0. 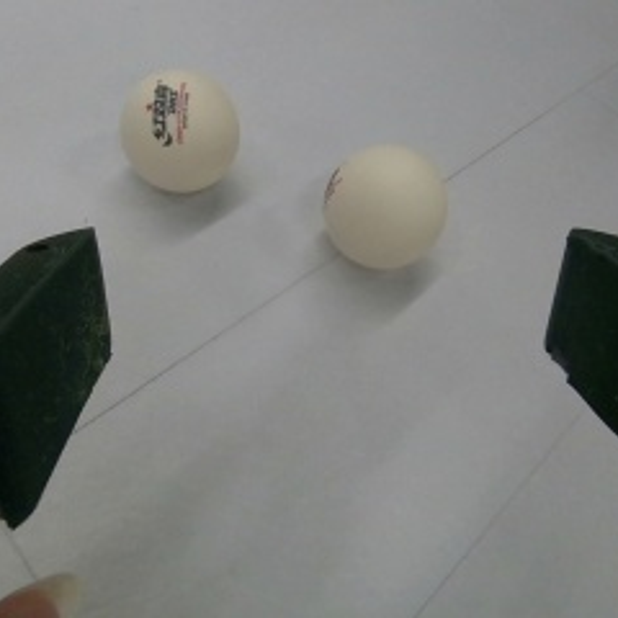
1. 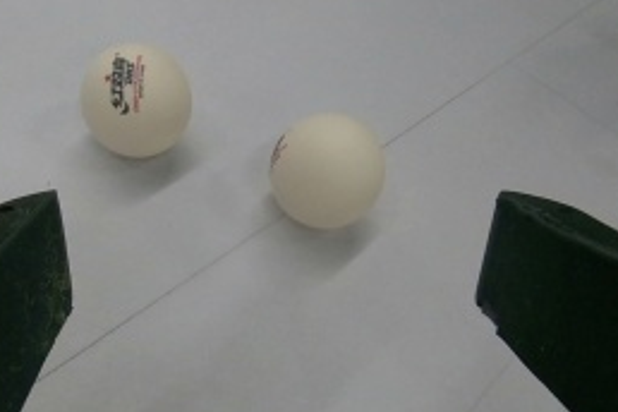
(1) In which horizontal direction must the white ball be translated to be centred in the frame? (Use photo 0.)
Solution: right
